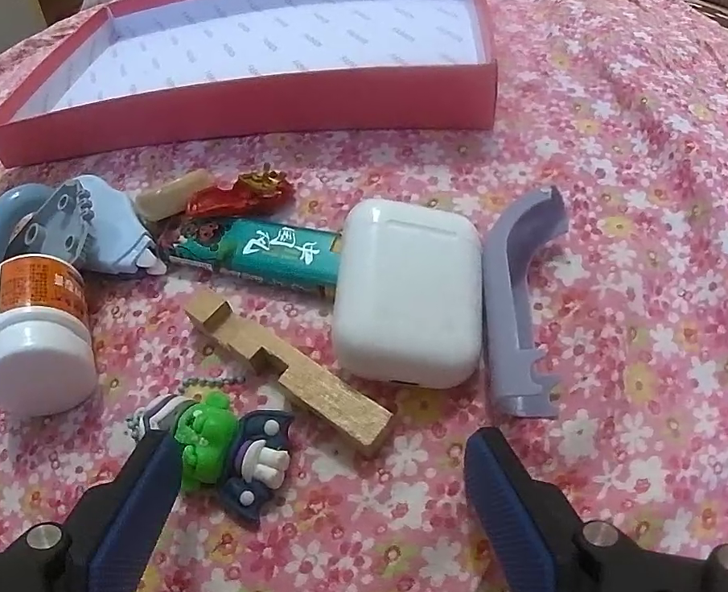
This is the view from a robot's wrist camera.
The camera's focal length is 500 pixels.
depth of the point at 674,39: 27.8 cm
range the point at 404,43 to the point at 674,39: 21.7 cm
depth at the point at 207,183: 18.0 cm
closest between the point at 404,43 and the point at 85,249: the point at 85,249
